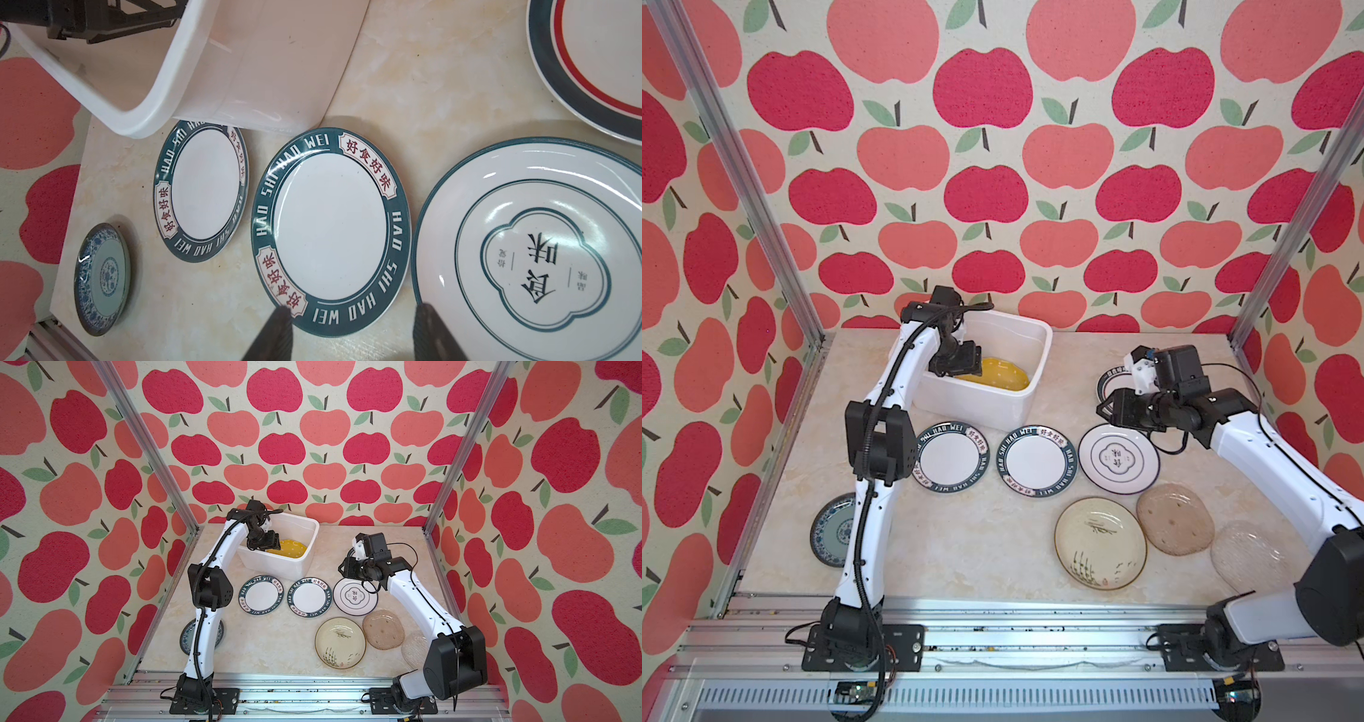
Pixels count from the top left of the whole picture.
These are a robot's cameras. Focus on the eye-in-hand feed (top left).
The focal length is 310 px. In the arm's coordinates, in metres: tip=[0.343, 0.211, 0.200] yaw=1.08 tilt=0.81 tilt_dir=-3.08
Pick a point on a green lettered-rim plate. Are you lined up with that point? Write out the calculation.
Green lettered-rim plate: at (329, 229)
Spot straight below the gripper: (458, 252)
Gap right in the picture ≈ -0.124 m
Gap up in the picture ≈ 0.013 m
Picture right, in the arm's axes = (cos(yaw), sin(yaw)) = (cos(1.08), sin(1.08)) = (0.471, 0.882)
Picture up, in the arm's axes = (-sin(yaw), cos(yaw)) = (-0.882, 0.471)
Move = gap right · picture right + gap up · picture up = -0.124 · (0.471, 0.882) + 0.013 · (-0.882, 0.471) = (-0.070, -0.103) m
Goal = tip + move = (0.343, 0.211) + (-0.070, -0.103) = (0.273, 0.108) m
Length of the move = √((-0.070)² + (-0.103)²) = 0.125 m
Lined up (within 0.02 m)? 0.125 ≥ 0.02, so no
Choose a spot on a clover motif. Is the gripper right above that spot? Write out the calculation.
Clover motif: at (572, 279)
Spot straight below the gripper: (458, 252)
Gap right in the picture ≈ 0.074 m
Gap up in the picture ≈ -0.014 m
Picture right, in the arm's axes = (cos(yaw), sin(yaw)) = (cos(1.08), sin(1.08)) = (0.471, 0.882)
Picture up, in the arm's axes = (-sin(yaw), cos(yaw)) = (-0.882, 0.471)
Move = gap right · picture right + gap up · picture up = 0.074 · (0.471, 0.882) + (-0.014) · (-0.882, 0.471) = (0.047, 0.059) m
Goal = tip + move = (0.343, 0.211) + (0.047, 0.059) = (0.390, 0.270) m
Length of the move = √(0.047² + 0.059²) = 0.075 m
Lined up (within 0.02 m)? 0.075 ≥ 0.02, so no
